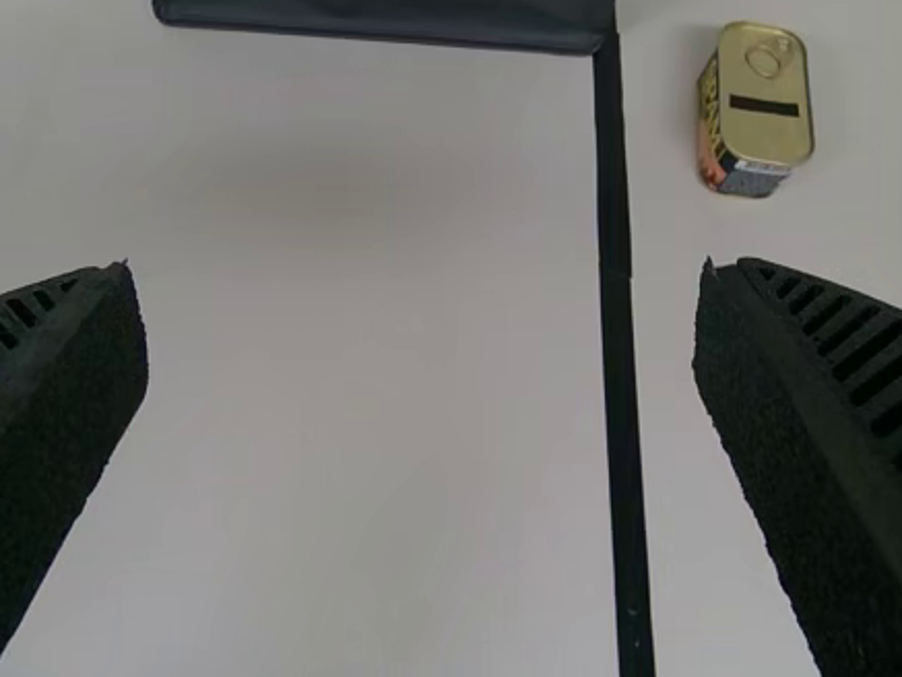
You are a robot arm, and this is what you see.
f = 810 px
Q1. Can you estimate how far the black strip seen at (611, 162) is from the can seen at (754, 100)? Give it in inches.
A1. Around 3.6 in.

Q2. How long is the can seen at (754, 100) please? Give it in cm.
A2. Around 10.9 cm.

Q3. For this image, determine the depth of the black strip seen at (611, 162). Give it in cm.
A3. Around 50.8 cm.

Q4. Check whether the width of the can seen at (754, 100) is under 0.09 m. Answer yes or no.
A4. Yes.

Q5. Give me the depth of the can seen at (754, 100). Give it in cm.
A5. Around 48.1 cm.

